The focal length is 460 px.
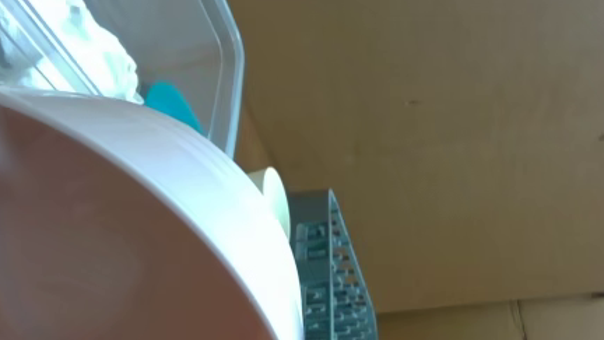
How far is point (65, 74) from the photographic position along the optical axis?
24.8cm

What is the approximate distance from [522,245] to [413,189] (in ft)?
1.07

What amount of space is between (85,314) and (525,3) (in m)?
0.61

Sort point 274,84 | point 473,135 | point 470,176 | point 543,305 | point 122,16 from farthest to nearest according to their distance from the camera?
point 543,305
point 470,176
point 473,135
point 274,84
point 122,16

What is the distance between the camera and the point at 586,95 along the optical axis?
67.0 cm

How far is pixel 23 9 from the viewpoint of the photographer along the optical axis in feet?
0.77

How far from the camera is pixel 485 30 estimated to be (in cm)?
59.8

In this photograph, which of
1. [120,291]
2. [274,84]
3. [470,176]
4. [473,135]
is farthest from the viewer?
[470,176]

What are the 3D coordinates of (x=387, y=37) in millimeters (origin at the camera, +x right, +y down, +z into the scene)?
(113, -173, 609)

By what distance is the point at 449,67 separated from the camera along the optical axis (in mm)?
641

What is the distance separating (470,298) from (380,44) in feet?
2.62

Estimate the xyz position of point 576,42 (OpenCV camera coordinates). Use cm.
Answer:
(36.2, -16.7, 60.8)

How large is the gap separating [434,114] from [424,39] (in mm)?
132

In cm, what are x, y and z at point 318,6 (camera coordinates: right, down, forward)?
(2.0, -20.2, 58.0)

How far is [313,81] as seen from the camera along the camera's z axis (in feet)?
2.17

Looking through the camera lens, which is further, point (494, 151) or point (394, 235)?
point (394, 235)

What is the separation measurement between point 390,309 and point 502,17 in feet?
2.76

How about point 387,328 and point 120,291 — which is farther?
point 387,328

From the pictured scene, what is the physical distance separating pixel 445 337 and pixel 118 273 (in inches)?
47.29

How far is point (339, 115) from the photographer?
0.71 meters

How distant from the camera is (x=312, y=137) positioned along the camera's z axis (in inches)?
29.31

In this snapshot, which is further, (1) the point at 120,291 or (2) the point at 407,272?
(2) the point at 407,272

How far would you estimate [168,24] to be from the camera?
349 millimetres
